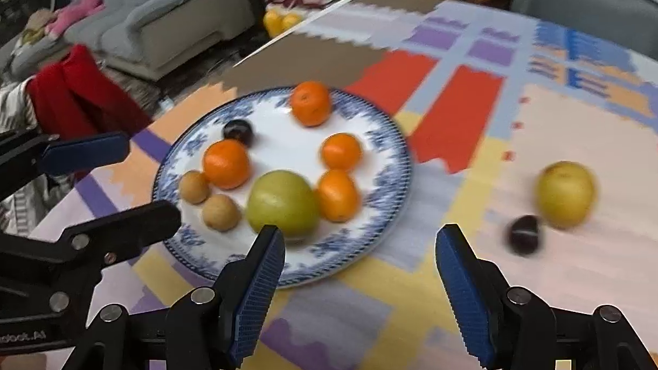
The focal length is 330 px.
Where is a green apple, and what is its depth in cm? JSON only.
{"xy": [282, 203], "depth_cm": 18.9}
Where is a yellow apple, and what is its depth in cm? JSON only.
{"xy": [566, 193], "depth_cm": 19.1}
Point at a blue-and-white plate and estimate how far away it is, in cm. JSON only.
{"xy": [382, 229], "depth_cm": 21.0}
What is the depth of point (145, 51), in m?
1.46
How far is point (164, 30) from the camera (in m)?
1.50
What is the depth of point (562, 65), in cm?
39.4
